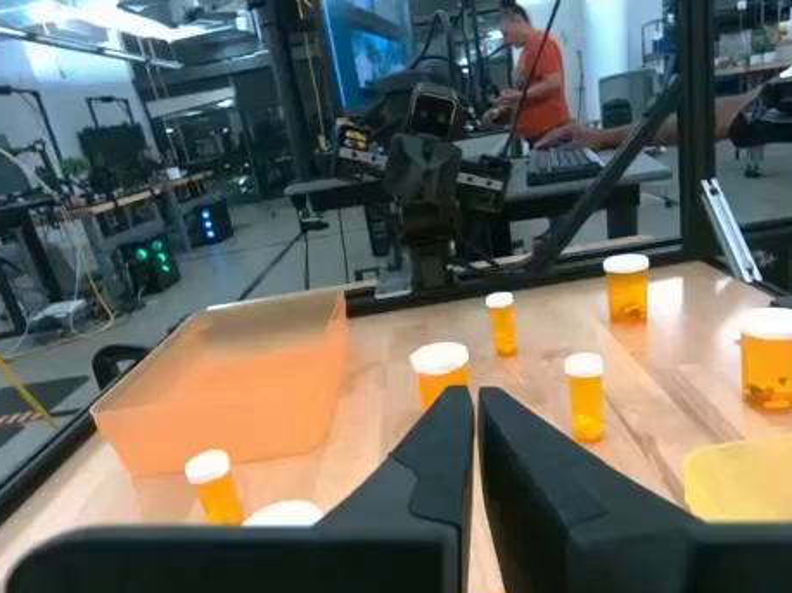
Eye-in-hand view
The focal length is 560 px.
The axial distance from the jaws to the wide white round cap @ (772,322) is 27 centimetres.
In the left-right direction, the wide white round cap @ (772,322) is displaced from the claw by 23 centimetres to the right.
